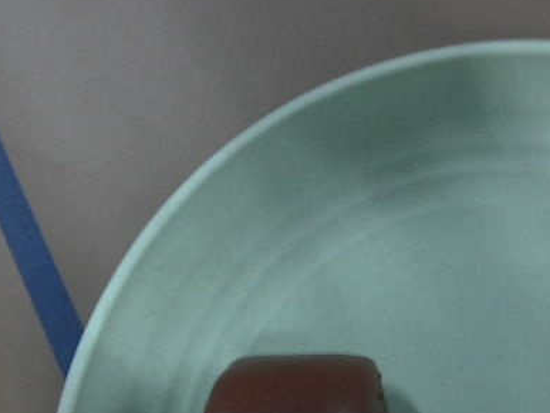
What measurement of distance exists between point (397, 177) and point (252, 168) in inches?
1.42

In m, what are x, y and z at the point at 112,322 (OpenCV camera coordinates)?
(-0.036, 0.026, 0.147)

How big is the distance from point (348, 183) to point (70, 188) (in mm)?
78

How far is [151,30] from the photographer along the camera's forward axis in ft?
0.639

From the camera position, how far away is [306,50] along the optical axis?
7.33 inches

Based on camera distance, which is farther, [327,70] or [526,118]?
[327,70]

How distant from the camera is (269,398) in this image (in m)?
0.125

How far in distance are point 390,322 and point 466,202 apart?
0.035 meters

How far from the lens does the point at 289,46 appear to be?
7.37 inches

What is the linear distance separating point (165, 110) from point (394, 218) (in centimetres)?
7.1

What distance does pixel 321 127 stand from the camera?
0.512 ft

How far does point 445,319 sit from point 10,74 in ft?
0.464

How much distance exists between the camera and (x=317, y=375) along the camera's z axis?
12.9cm

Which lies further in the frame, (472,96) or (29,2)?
(29,2)

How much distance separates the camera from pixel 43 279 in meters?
0.178

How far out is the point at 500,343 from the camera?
0.153m

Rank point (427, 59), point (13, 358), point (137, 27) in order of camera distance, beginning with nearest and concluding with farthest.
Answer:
point (427, 59) → point (13, 358) → point (137, 27)

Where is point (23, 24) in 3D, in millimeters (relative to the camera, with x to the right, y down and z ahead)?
(-75, -54, 201)

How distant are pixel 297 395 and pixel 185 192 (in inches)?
2.12

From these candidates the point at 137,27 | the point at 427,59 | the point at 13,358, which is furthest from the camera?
the point at 137,27

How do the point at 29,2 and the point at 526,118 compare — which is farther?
the point at 29,2

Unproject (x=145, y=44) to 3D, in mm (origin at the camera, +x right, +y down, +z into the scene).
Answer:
(-37, -46, 194)

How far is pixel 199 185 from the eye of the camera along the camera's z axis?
0.152 meters
